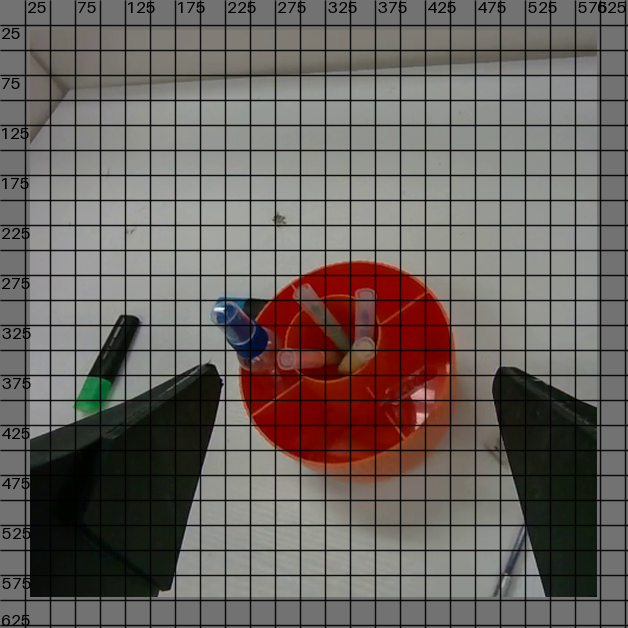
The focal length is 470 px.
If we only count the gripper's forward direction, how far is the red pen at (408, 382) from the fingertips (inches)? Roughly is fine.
Approx. 4 inches.

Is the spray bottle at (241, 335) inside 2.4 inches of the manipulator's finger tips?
No.

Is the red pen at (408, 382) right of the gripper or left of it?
I'm going with right.

